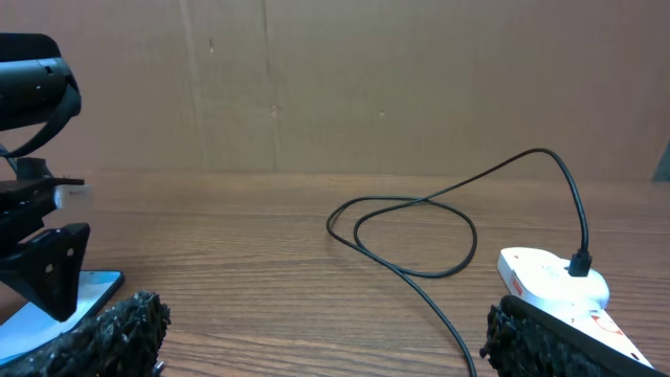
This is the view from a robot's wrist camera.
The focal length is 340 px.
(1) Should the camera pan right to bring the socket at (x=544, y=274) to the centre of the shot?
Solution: yes
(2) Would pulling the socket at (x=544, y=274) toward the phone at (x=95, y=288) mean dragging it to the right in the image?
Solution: no
